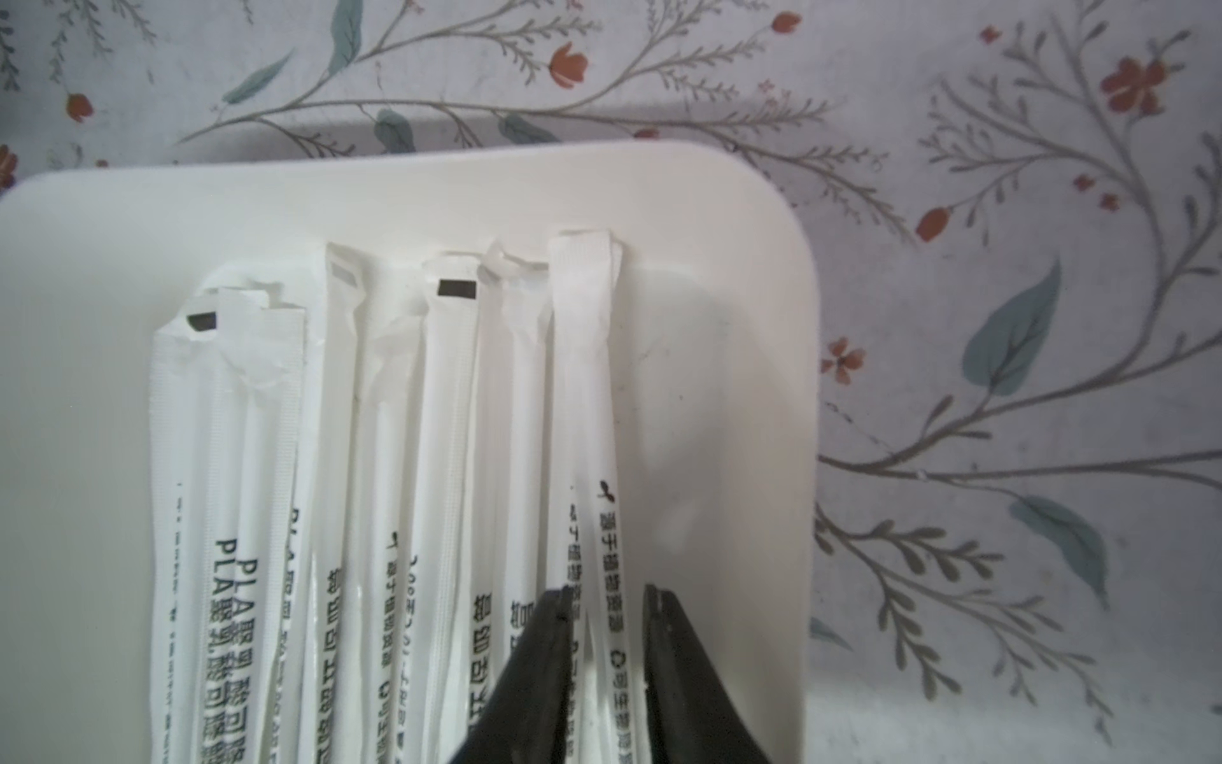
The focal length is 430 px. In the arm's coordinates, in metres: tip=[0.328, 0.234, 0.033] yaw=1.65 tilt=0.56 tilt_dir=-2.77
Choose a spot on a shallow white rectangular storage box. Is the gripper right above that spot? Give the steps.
Shallow white rectangular storage box: pixel (715, 306)
Going straight down, the gripper lands at: (616, 595)
Gap right in the image ≈ 0.025 m
Gap up in the image ≈ 0.068 m
Image right, in the arm's axes = (cos(yaw), sin(yaw)) = (cos(1.65), sin(1.65)) = (-0.079, 0.997)
Image up, in the arm's axes = (-sin(yaw), cos(yaw)) = (-0.997, -0.079)
Move = gap right · image right + gap up · image up = 0.025 · (-0.079, 0.997) + 0.068 · (-0.997, -0.079) = (-0.070, 0.020) m
New position = tip + move = (0.328, 0.234) + (-0.070, 0.020) = (0.258, 0.254) m
Distance to move = √((-0.070)² + 0.020²) = 0.073 m
Lined up (within 0.02 m)? 0.073 ≥ 0.02, so no
